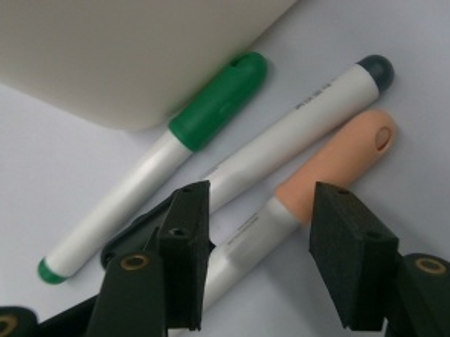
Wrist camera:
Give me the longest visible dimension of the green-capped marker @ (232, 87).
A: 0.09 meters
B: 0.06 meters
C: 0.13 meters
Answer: C
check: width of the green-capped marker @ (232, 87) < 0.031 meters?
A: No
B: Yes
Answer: B
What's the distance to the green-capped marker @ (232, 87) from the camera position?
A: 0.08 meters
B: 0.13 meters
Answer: B
